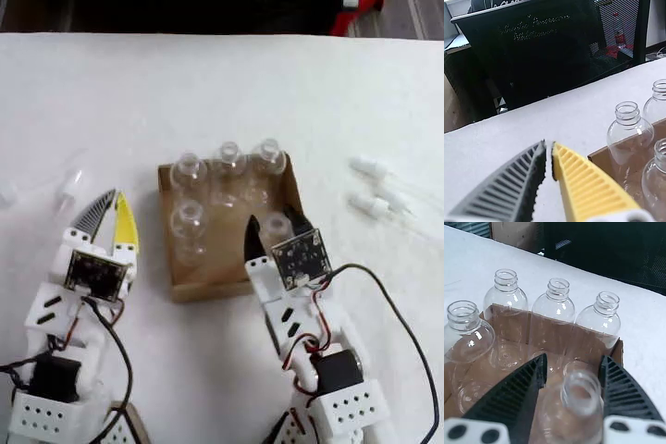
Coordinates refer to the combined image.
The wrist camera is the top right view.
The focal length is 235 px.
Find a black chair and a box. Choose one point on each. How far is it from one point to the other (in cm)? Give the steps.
Black chair: pixel (553, 39), depth ≈ 66.7 cm
Box: pixel (606, 154), depth ≈ 26.7 cm
Difference across the image ≈ 24.1 cm
Depth difference = 66.7 - 26.7 = 40.0 cm
Straight-line distance = sqrt(difference across the image^2 + depth difference^2) = sqrt(24.1^2 + 40.0^2) = 46.7 cm
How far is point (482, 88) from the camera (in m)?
2.27
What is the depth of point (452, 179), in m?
0.38
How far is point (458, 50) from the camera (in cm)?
198.0
